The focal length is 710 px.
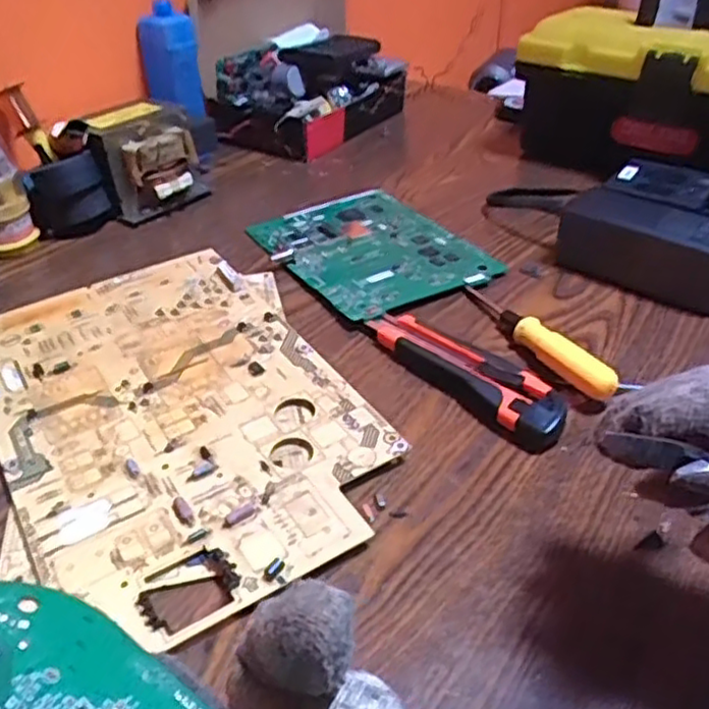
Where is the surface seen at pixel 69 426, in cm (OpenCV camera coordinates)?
(-16.7, 4.2, 41.9)

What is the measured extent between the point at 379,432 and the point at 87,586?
16.9 centimetres

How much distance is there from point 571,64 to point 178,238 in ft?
1.274

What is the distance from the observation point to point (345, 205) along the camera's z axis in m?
0.659

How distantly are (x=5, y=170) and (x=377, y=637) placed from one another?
0.475 metres

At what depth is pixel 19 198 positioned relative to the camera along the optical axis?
1.933ft

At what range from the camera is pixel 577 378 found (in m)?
0.434

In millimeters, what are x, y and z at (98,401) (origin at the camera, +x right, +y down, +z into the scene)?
(-157, 29, 436)

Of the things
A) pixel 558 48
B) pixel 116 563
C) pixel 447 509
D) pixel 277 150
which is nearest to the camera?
pixel 116 563

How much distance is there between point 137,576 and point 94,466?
8.1cm

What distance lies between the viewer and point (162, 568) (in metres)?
0.341

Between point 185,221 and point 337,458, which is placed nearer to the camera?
point 337,458

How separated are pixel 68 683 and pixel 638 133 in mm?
639

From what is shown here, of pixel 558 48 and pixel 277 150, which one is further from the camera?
pixel 277 150

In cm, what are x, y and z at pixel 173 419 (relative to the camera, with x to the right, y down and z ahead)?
(-10.7, 3.8, 42.2)

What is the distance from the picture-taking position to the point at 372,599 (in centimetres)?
33.6

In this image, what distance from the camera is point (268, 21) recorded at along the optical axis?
2.715 feet

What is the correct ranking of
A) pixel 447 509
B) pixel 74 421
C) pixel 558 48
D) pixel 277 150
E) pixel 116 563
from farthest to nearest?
pixel 277 150 > pixel 558 48 > pixel 74 421 > pixel 447 509 > pixel 116 563

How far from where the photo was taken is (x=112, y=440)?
40.7 centimetres

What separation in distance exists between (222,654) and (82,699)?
149mm

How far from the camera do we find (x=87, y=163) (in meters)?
0.612

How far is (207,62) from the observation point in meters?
0.840
